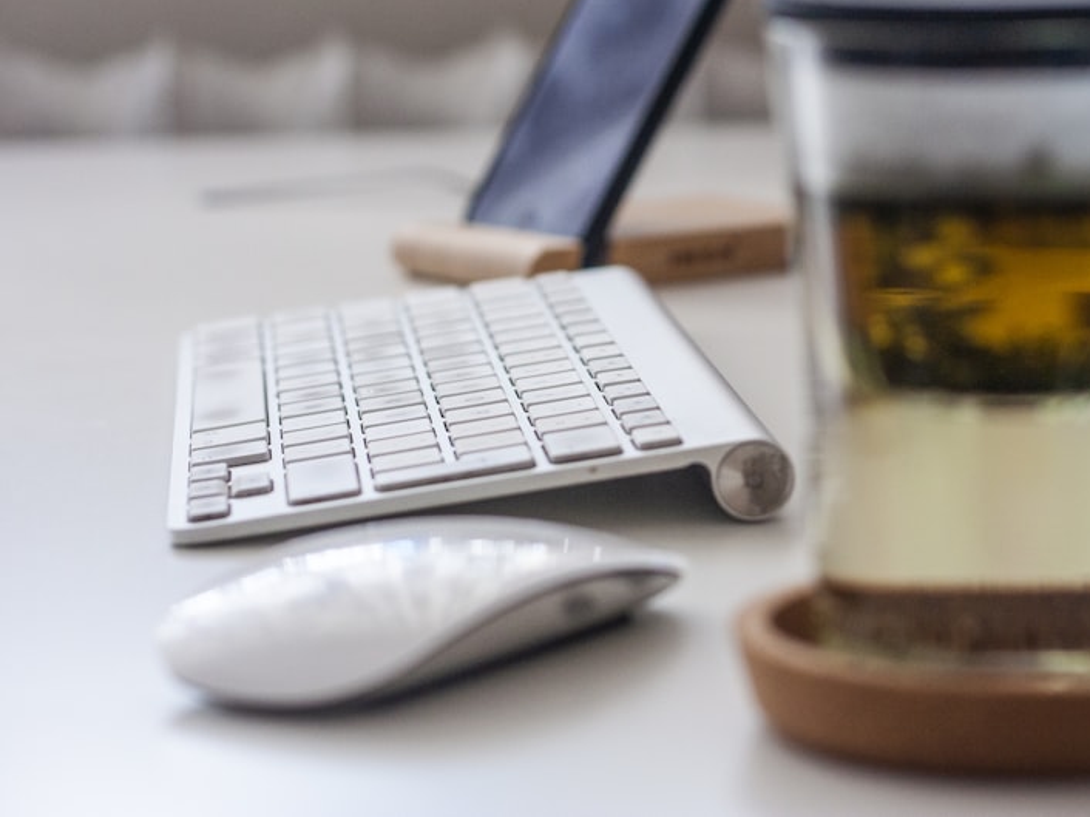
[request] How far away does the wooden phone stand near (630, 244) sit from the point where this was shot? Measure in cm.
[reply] The wooden phone stand near (630, 244) appears at a camera distance of 99.7 cm.
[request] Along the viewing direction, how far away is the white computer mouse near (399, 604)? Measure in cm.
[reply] Measured from the camera, the white computer mouse near (399, 604) is 55.9 cm away.
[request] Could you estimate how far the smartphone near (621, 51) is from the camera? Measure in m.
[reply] The distance between the lens and the smartphone near (621, 51) is 1.010 m.
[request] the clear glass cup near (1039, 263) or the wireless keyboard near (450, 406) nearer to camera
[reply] Between the clear glass cup near (1039, 263) and the wireless keyboard near (450, 406), the one more in the foreground is the clear glass cup.
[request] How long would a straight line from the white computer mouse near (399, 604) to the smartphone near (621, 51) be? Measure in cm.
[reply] The Euclidean distance from the white computer mouse near (399, 604) to the smartphone near (621, 51) measures 47.2 cm.
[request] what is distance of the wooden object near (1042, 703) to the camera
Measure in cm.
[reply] The range from the camera to the wooden object near (1042, 703) is 50.6 cm.
